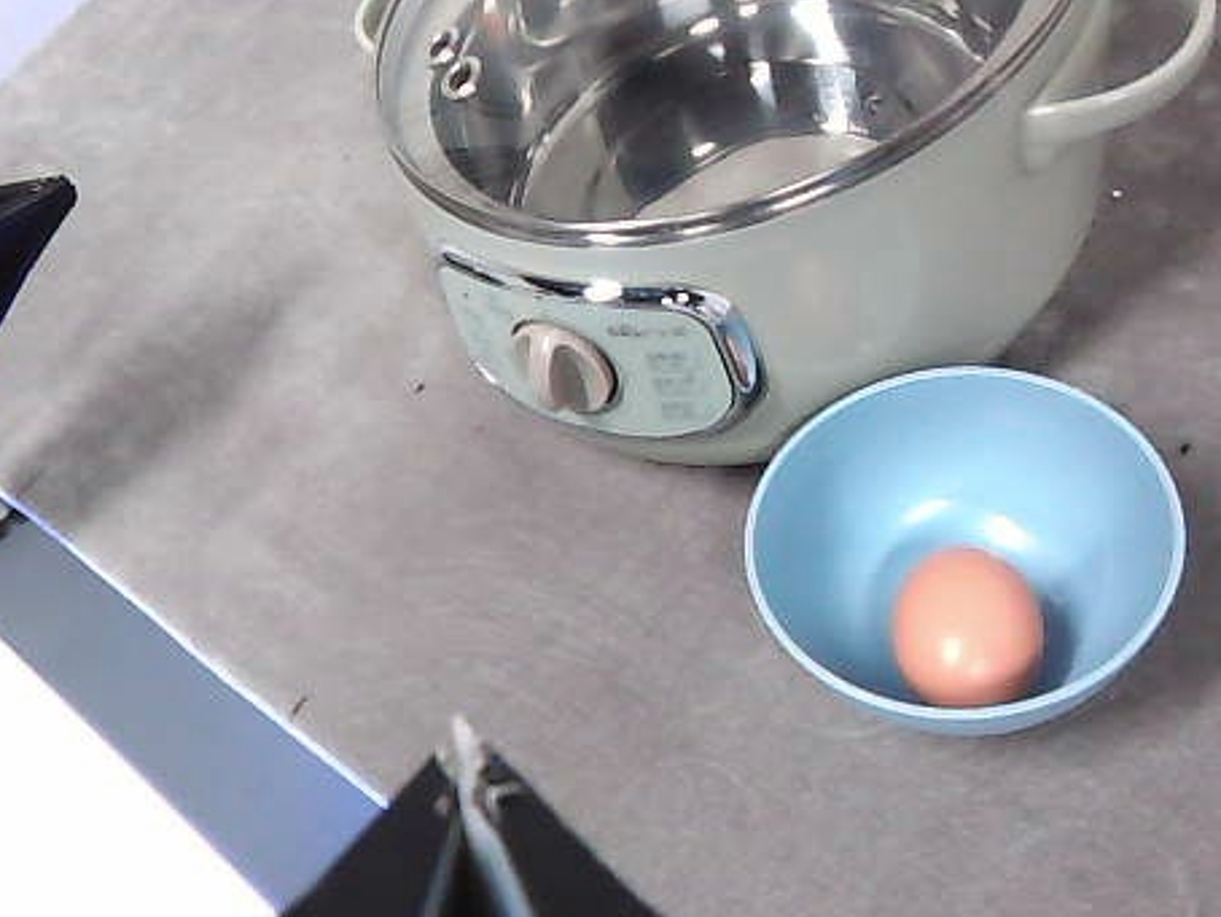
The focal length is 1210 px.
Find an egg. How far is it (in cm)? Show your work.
Location: (972, 622)
Edges: (968, 547), (968, 705)
Size in pixels = 705 - 547 = 158 px
Actual size ≈ 5.1 cm
Distance from the camera = focal length × actual size / size in pixels = 1210 × 5.1 / 158 = 39.1 cm
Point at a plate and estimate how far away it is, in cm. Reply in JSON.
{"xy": [851, 482], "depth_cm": 40.4}
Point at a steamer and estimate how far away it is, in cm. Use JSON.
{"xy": [851, 283], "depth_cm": 36.3}
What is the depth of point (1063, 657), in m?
0.369
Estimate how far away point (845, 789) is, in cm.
38.8
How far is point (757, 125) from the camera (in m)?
0.508
